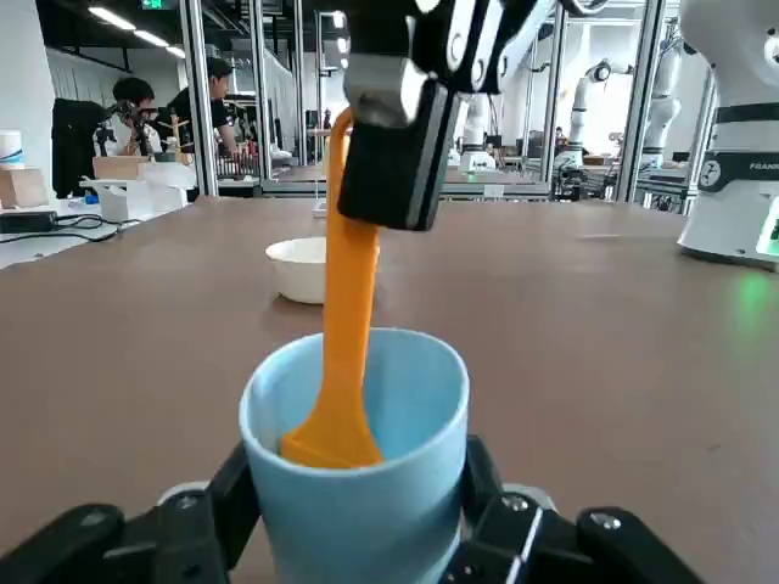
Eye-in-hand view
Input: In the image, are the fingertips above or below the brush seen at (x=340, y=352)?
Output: The fingertips appear below the brush seen at (x=340, y=352) in the image.
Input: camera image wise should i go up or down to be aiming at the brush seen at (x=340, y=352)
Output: Up from the camera's view.
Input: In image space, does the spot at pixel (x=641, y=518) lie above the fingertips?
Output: No.
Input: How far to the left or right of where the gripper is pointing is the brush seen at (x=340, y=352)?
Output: 0.5 cm left, more or less.
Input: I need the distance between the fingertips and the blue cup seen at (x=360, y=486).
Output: 5.4 cm away.
